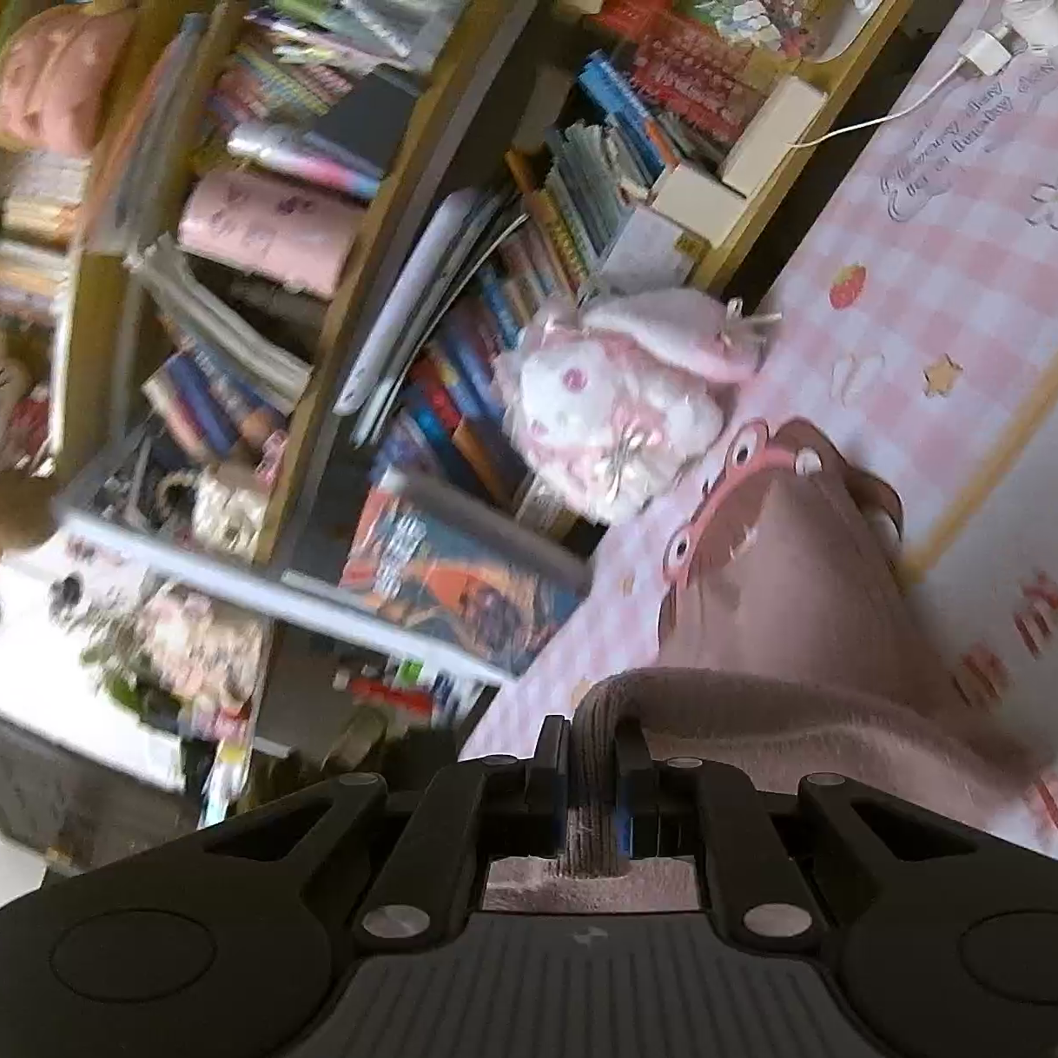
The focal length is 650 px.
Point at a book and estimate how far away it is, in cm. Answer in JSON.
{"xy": [435, 562], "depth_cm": 63.5}
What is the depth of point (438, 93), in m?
0.388
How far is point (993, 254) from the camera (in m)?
0.267
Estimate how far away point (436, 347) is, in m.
0.608
